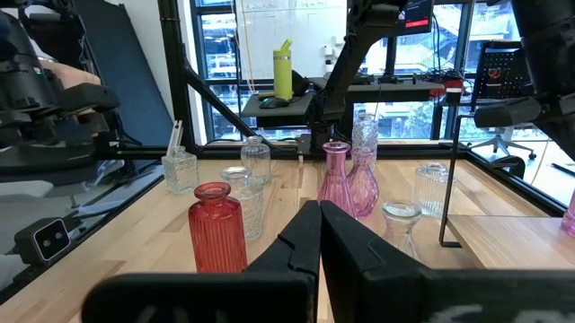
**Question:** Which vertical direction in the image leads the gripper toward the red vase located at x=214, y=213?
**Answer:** Down.

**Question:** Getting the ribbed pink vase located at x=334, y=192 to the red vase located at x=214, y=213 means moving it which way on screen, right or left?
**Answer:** Left.

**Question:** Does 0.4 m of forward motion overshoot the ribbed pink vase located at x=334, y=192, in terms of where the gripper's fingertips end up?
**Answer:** Yes.

